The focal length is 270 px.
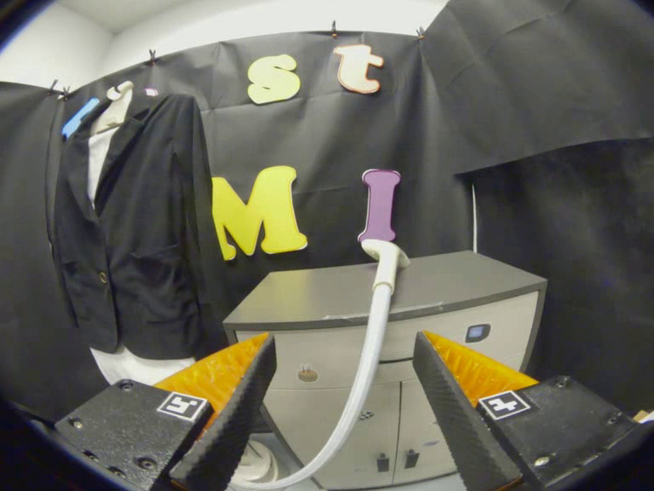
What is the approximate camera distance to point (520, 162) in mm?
605

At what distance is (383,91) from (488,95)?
425 millimetres

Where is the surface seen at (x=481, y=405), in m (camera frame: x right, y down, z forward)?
(0.050, 0.064, 0.066)

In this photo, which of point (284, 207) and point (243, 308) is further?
point (284, 207)

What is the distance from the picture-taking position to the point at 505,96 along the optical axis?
1.672 feet

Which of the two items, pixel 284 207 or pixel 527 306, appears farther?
pixel 284 207

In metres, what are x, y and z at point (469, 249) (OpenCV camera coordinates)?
(0.523, 0.022, 0.917)

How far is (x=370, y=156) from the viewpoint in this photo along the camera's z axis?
0.912 meters

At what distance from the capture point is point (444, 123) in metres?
0.849

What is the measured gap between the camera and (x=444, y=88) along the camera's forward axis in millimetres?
782

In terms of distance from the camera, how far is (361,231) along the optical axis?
964mm

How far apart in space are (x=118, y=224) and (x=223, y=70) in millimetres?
822

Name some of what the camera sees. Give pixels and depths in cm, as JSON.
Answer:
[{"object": "cabinet", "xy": [341, 295], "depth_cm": 48.9}, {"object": "jacket", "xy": [133, 226], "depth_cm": 43.5}, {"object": "white hose", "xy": [368, 361], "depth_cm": 33.9}]

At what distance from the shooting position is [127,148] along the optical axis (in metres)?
0.415

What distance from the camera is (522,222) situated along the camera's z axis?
0.658 meters

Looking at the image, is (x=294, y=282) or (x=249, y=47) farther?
(x=249, y=47)

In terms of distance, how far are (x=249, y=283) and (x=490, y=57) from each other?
1139mm

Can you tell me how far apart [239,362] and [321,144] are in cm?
89.8
